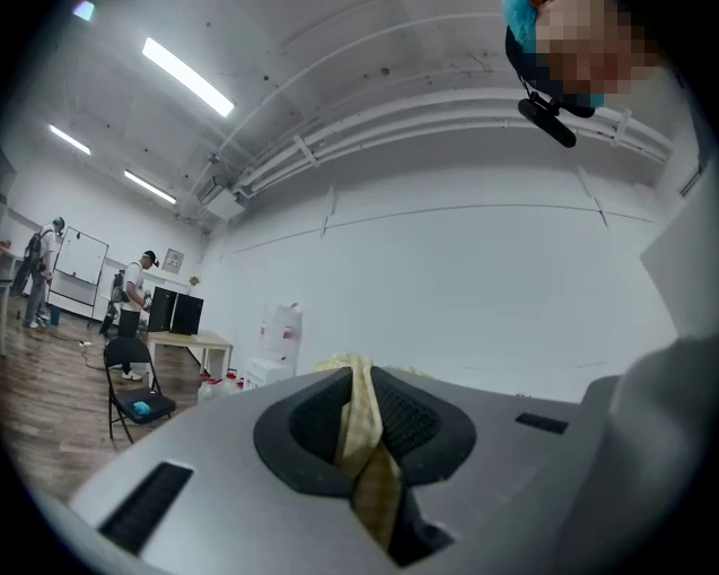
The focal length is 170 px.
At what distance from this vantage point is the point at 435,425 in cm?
6.4

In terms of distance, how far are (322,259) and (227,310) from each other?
180.6 cm

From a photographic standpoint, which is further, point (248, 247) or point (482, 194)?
point (248, 247)

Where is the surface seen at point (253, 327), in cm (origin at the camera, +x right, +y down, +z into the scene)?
(-121.7, 45.7, 175.2)

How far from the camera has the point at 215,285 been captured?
2592 millimetres

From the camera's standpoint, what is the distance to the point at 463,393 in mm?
73

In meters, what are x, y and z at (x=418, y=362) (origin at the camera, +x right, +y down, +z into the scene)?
(0.363, 0.462, 0.977)

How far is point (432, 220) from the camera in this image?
1.179 m

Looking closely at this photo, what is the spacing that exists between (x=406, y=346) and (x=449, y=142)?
6.497ft

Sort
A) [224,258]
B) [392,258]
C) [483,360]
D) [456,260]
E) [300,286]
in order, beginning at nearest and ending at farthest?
1. [483,360]
2. [456,260]
3. [392,258]
4. [300,286]
5. [224,258]

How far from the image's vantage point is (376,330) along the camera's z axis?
1.147 m

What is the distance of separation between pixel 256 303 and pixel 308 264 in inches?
33.60

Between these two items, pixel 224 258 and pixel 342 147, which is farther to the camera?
pixel 224 258

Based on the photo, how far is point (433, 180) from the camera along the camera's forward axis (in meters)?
1.273

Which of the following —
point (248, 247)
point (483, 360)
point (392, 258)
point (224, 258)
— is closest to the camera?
point (483, 360)

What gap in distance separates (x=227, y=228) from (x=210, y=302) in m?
1.655

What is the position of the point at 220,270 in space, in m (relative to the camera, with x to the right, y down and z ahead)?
(-2.556, -0.308, 2.625)

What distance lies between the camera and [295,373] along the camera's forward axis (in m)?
1.335

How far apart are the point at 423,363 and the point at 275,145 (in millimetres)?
2795

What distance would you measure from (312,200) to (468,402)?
2.238 m

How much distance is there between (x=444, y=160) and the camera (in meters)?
1.285

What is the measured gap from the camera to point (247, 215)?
272.7 cm

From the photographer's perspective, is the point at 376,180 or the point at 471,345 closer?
the point at 471,345
